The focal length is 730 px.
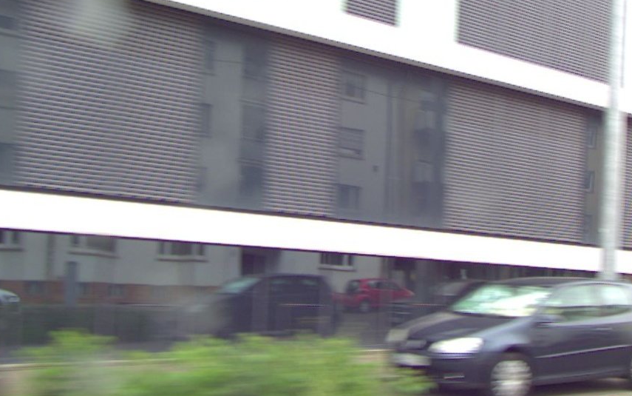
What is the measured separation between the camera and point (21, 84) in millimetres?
10754

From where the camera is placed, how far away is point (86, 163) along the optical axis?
438 inches

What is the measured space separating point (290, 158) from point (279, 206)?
2.91ft

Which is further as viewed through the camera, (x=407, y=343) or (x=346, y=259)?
(x=346, y=259)

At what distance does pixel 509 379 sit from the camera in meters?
8.66

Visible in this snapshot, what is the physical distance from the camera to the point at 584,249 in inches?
647

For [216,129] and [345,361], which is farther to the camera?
[216,129]

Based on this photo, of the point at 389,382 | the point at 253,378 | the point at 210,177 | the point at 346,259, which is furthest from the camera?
the point at 346,259

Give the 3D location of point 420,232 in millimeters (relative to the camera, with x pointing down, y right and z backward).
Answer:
(649, 1996, -14032)

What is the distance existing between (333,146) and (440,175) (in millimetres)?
2532

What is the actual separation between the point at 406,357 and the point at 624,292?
347cm

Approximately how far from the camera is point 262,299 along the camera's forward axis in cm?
1266

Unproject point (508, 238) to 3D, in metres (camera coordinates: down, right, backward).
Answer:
(0.82, 3.98, -15.19)

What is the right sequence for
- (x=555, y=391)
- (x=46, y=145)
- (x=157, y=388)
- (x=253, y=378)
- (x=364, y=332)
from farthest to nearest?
(x=364, y=332) > (x=46, y=145) > (x=555, y=391) > (x=253, y=378) > (x=157, y=388)

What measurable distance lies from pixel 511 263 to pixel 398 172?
3.58 meters

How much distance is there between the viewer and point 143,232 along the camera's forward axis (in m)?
11.2

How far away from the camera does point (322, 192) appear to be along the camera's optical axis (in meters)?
13.3

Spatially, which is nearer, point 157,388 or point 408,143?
point 157,388

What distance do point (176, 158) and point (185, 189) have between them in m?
0.51

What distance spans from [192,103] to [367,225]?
378 cm

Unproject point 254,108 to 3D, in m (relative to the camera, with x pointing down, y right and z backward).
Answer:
(-1.45, -1.06, -12.67)

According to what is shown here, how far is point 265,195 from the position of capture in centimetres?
1272

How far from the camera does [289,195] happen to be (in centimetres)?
1298
